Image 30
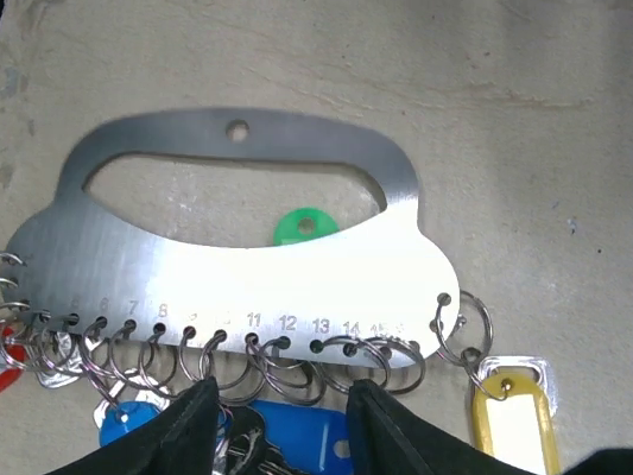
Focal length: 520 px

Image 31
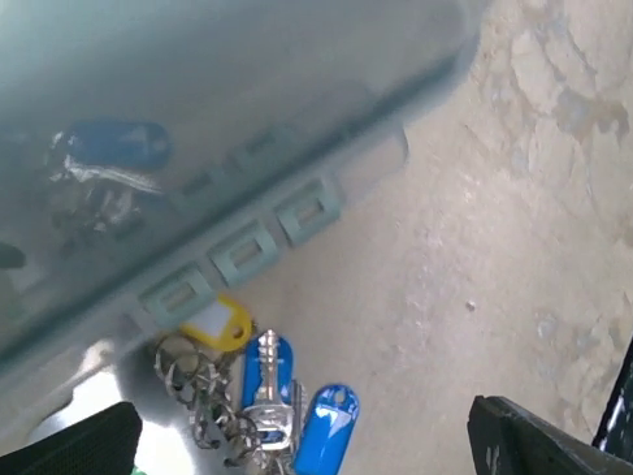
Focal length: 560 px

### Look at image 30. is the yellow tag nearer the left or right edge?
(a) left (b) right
(b) right

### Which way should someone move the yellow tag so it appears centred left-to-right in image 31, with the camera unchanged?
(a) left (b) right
(b) right

